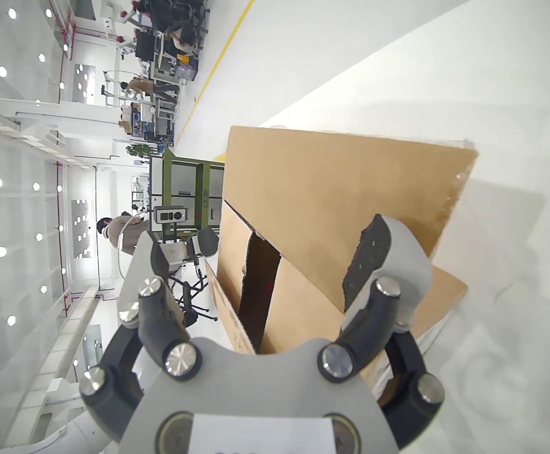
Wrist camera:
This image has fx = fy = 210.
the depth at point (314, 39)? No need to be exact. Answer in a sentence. It's roughly 4 feet from the lens.
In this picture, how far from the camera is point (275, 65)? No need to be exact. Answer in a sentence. I'd say 5 feet.
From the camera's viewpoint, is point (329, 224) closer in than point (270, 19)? yes
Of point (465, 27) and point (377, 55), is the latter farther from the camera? yes
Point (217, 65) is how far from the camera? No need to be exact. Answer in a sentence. The depth is 9 feet.
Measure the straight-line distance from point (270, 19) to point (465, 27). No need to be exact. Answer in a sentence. It's about 7 feet.
